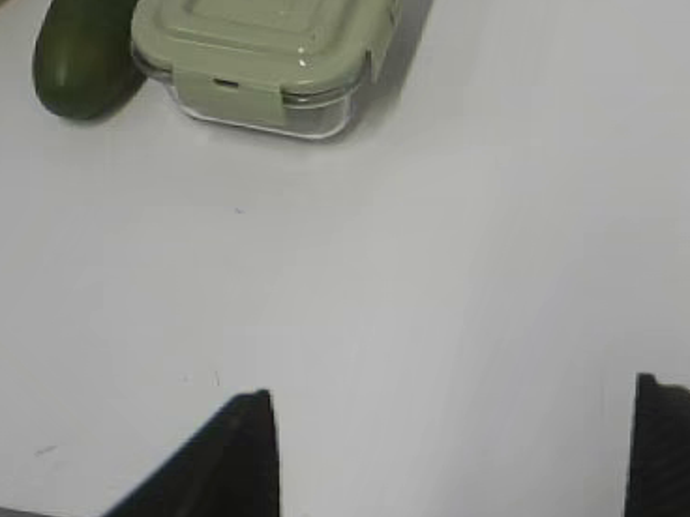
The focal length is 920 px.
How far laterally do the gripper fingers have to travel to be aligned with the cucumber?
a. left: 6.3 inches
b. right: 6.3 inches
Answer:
a
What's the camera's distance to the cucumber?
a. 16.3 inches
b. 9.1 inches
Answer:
a
